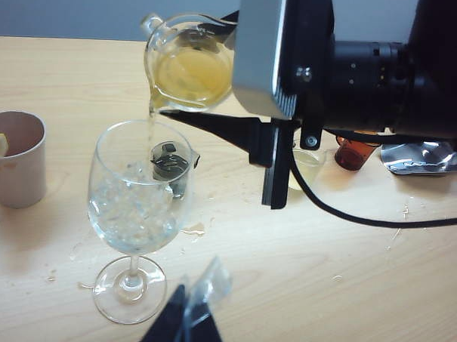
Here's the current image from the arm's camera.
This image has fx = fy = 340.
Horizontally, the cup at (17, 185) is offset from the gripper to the left.
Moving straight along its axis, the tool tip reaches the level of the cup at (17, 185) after 0.247 meters.
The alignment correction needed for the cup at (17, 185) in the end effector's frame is 0.214 meters left and 0.124 meters down.
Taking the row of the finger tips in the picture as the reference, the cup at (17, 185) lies above it.
